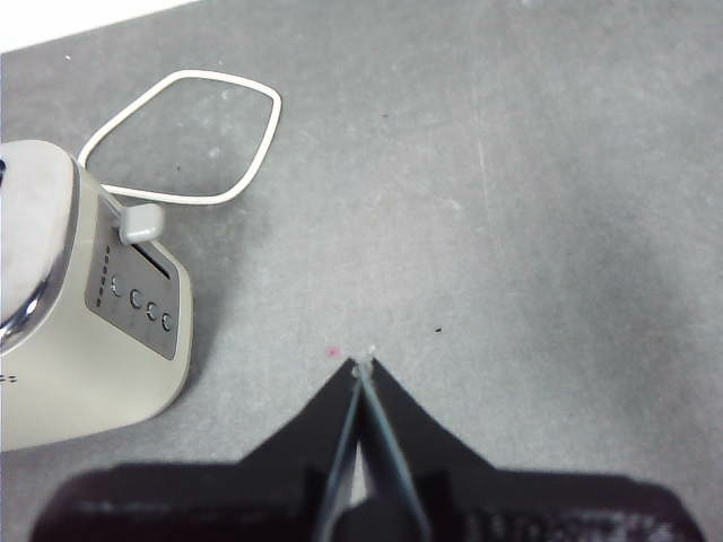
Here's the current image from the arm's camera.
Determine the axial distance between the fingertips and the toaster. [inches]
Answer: 6.3 in
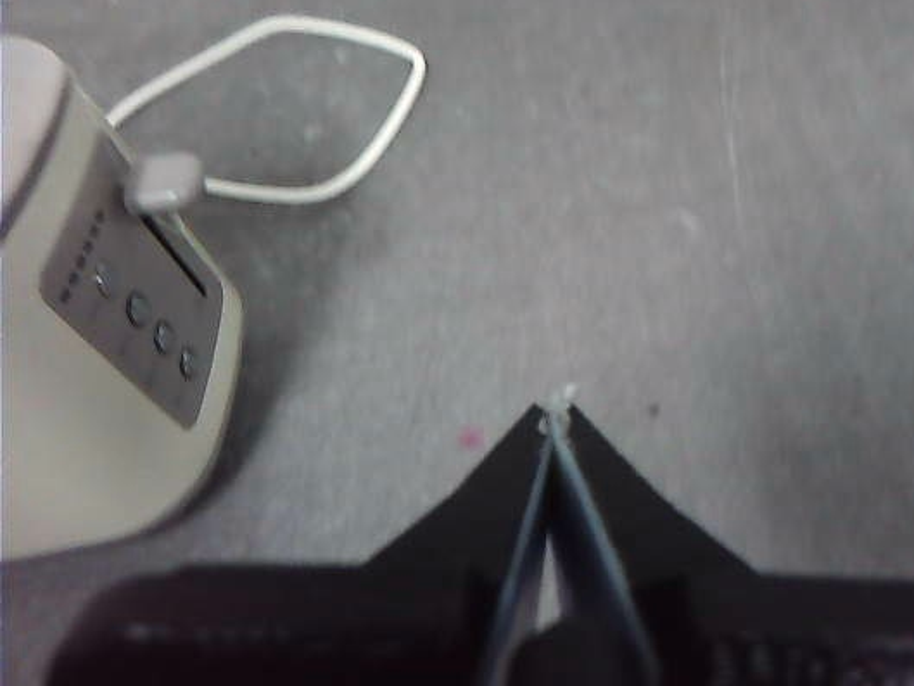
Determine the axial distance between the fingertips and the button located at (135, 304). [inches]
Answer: 6.5 in
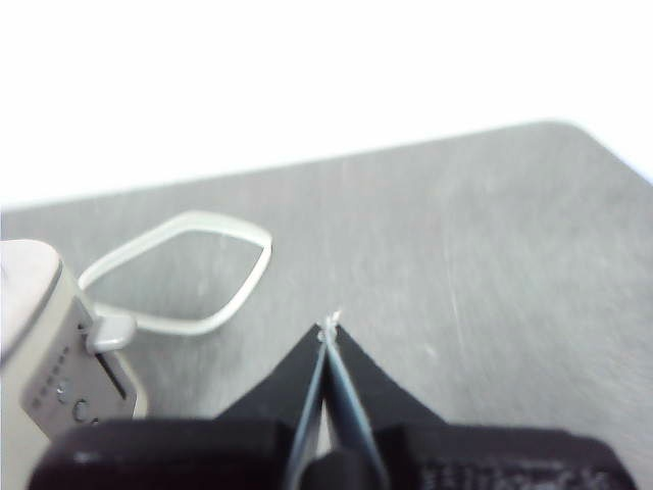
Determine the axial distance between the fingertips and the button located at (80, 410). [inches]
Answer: 4.4 in
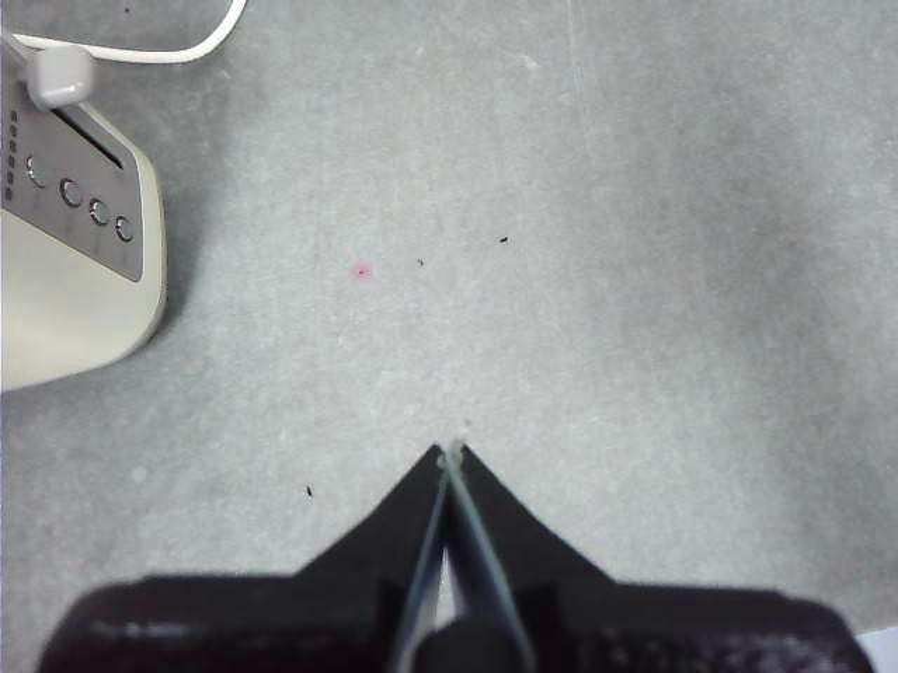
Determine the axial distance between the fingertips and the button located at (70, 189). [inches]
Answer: 7.4 in
